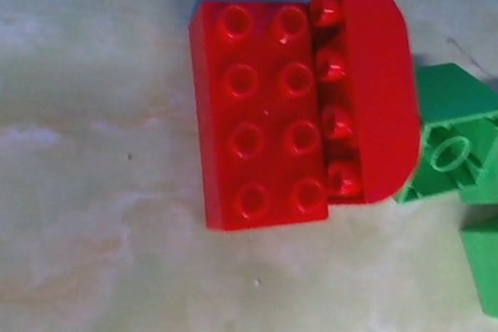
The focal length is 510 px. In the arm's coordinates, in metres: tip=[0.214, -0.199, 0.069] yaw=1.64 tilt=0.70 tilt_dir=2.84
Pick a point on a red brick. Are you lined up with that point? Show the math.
Red brick: pixel (261, 130)
Going straight down, the gripper lands at: (172, 294)
Gap right in the image ≈ 0.019 m
Gap up in the image ≈ 0.046 m
Image right, in the arm's axes = (cos(yaw), sin(yaw)) = (cos(1.64), sin(1.64)) = (-0.069, 0.998)
Image up, in the arm's axes = (-sin(yaw), cos(yaw)) = (-0.998, -0.069)
Move = gap right × image right + gap up × image up = 0.019 × (-0.069, 0.998) + 0.046 × (-0.998, -0.069) = (-0.047, 0.016) m
Target = tip + move = (0.214, -0.199) + (-0.047, 0.016) = (0.167, -0.183) m
Length of the move = √((-0.047)² + 0.016²) = 0.050 m
Lined up (within 0.02 m)? 0.050 ≥ 0.02, so no
